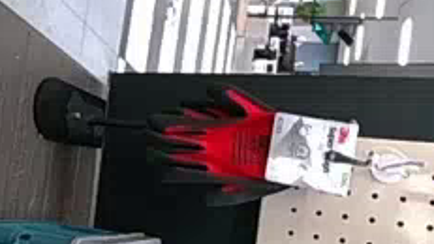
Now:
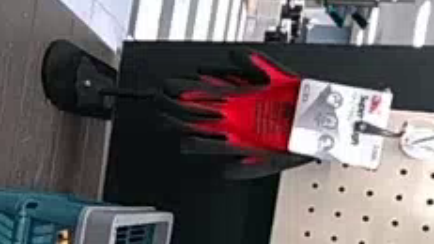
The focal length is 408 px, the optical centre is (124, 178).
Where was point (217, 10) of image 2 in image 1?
[206, 31]
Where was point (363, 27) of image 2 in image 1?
[349, 44]
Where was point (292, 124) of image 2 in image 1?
[268, 154]
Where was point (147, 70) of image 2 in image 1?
[134, 99]
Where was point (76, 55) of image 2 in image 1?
[65, 91]
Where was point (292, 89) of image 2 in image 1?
[266, 121]
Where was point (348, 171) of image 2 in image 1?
[323, 196]
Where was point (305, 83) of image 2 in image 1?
[278, 116]
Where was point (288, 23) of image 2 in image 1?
[276, 41]
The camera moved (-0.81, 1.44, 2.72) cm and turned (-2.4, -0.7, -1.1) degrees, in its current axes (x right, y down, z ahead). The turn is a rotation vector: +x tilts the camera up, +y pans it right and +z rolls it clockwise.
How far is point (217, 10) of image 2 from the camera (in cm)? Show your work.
Same point in image 1: (206, 31)
Lens distortion: small
With the camera's turn undone = (206, 31) rotated by (2.4, 0.7, 1.1) degrees = (216, 13)
Parallax in y = 13 − 10 = 3 px, too small to triangulate
Estimated depth ≈ 433.9 cm
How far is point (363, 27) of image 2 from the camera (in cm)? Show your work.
Same point in image 1: (349, 44)
Lens distortion: small
With the camera's turn undone = (349, 44) rotated by (2.4, 0.7, 1.1) degrees = (362, 28)
Parallax in x = 362 − 363 = -1 px, too small to triangulate
Estimated depth ≈ 612.0 cm
